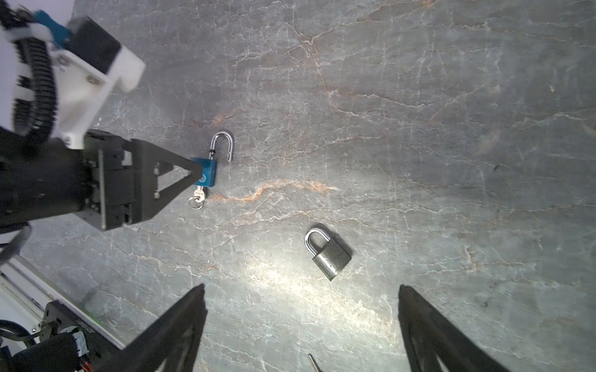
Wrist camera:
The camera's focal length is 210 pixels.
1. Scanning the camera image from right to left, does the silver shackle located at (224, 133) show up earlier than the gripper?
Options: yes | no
no
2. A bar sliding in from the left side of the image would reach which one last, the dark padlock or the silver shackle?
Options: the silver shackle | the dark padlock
the dark padlock
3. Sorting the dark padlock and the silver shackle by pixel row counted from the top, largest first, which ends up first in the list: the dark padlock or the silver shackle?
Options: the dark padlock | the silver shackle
the dark padlock
